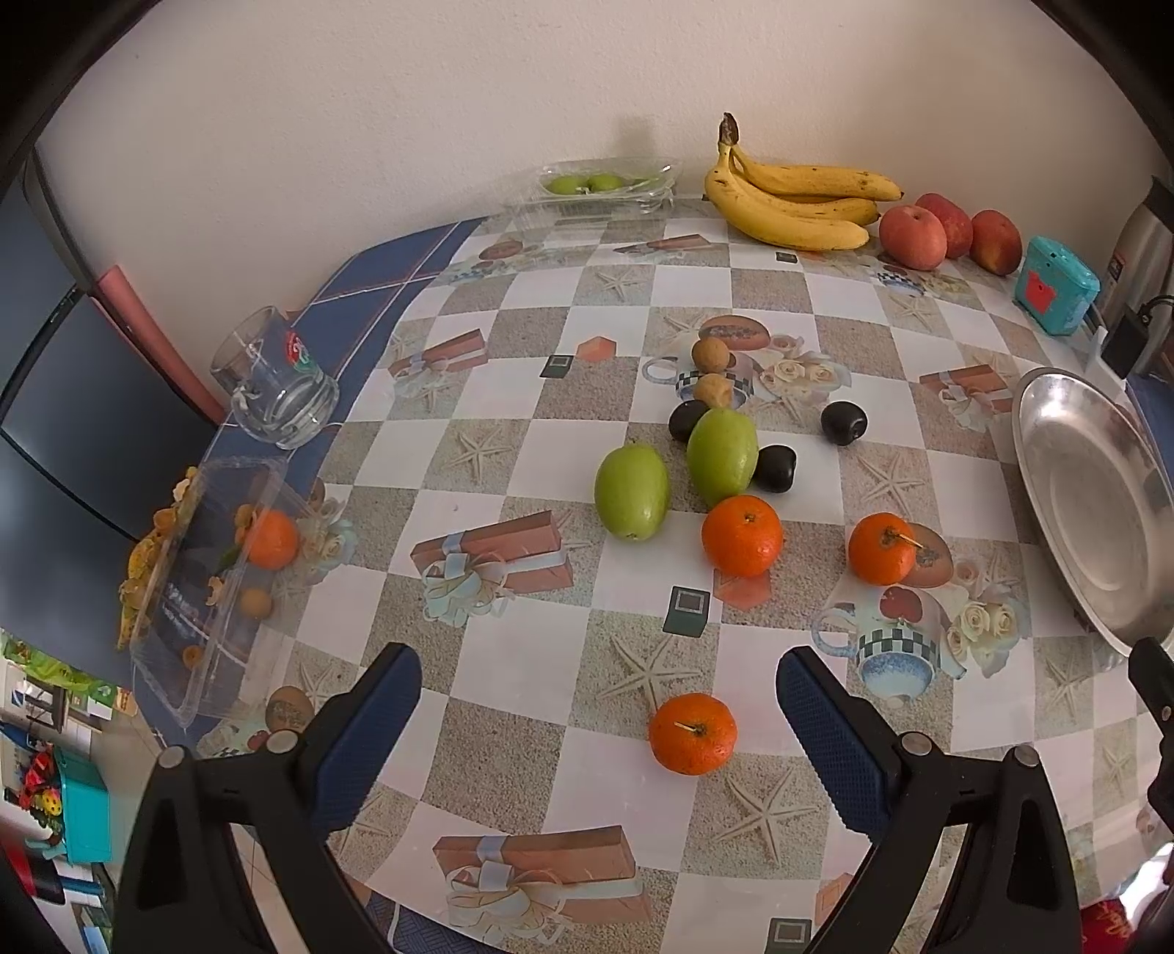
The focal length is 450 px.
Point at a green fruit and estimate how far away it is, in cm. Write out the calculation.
Position in the image: (633, 475)
Edge pixels: (632, 444), (632, 539)
Apparent size = 539 - 444 = 95 px
True size ≈ 4.9 cm
Distance from the camera = focal length * true size / apparent size = 450 * 4.9 / 95 = 23.2 cm
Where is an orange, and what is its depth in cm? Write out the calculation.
Position in the image: (739, 531)
Edge pixels: (713, 565), (771, 507)
Apparent size = sqrt((771 - 713)^2 + (565 - 507)^2) = 82 px
True size ≈ 3.9 cm
Distance from the camera = focal length * true size / apparent size = 450 * 3.9 / 82 = 21.4 cm
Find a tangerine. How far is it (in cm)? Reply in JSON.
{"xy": [882, 551], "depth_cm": 18.3}
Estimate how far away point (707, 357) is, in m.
0.275
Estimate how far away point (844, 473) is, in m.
0.236
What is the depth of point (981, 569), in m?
0.189
